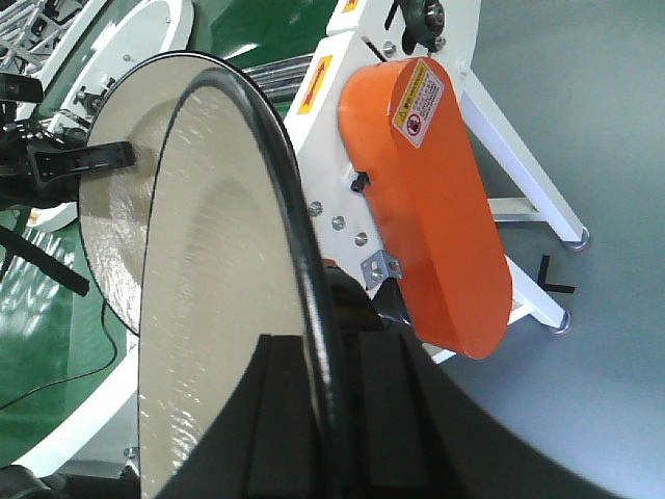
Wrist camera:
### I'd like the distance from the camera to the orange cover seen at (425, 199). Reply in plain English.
Measured from the camera, the orange cover seen at (425, 199) is 0.590 metres away.

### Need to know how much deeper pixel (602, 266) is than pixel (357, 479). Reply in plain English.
Relative to pixel (357, 479), pixel (602, 266) is further back by 1.098 metres.

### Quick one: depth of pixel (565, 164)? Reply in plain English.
From where the picture was taken, pixel (565, 164) is about 1.346 metres away.

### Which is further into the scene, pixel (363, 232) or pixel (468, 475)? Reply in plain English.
Of pixel (363, 232) and pixel (468, 475), the more distant from the viewpoint is pixel (363, 232).

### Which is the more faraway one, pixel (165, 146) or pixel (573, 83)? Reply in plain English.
Between pixel (165, 146) and pixel (573, 83), the more distant from the lens is pixel (573, 83).

